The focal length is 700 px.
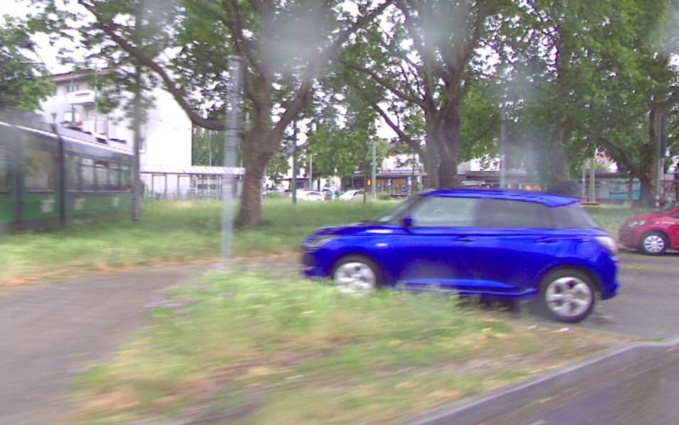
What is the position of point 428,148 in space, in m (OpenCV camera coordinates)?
(3.86, -2.80, 33.06)

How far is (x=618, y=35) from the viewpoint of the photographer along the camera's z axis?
26555 millimetres

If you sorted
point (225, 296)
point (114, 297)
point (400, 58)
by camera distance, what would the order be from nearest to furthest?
point (225, 296)
point (114, 297)
point (400, 58)

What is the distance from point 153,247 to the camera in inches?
461

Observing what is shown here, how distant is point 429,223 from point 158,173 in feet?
172

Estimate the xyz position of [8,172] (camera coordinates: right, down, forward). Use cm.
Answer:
(-815, -94, 1629)

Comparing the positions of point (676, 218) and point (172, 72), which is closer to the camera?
point (676, 218)

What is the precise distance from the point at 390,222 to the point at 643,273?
6.87m

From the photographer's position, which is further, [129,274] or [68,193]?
[68,193]

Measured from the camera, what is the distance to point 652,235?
18.6m

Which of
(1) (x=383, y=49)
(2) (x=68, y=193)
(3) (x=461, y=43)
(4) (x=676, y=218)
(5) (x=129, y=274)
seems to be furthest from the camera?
(1) (x=383, y=49)

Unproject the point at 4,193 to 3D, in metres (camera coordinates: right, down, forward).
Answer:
(-8.11, -0.44, 16.01)

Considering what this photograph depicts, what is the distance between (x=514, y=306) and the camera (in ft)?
31.3

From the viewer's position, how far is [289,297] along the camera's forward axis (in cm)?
733

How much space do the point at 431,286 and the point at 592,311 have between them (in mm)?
2019

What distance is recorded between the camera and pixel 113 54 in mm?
19049

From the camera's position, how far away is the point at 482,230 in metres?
8.93

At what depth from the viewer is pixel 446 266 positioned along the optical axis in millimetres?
8975

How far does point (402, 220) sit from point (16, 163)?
39.2 feet

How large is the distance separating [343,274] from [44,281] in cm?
394

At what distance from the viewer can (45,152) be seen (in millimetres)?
18794

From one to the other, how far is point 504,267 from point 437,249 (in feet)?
2.57

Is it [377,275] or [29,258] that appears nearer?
[377,275]
